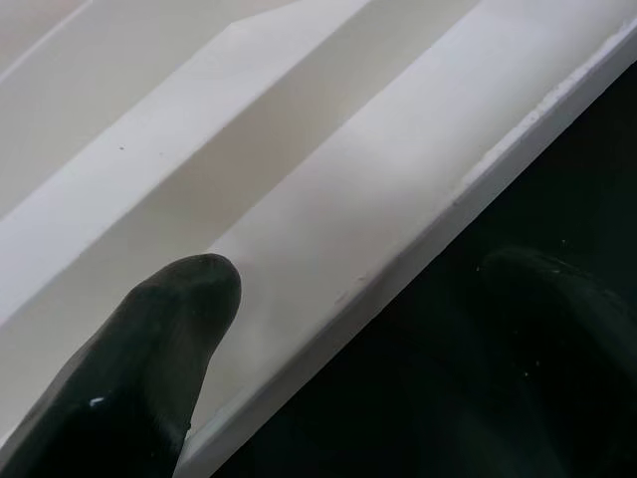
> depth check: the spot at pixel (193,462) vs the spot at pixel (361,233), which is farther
spot at pixel (361,233)
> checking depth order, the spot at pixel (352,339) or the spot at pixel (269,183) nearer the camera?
spot at pixel (352,339)
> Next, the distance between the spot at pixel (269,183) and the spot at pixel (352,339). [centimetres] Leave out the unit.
6.5
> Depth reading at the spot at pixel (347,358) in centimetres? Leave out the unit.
10.4
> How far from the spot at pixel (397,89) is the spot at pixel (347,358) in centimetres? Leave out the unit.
10.0
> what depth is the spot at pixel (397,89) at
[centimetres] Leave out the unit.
15.0
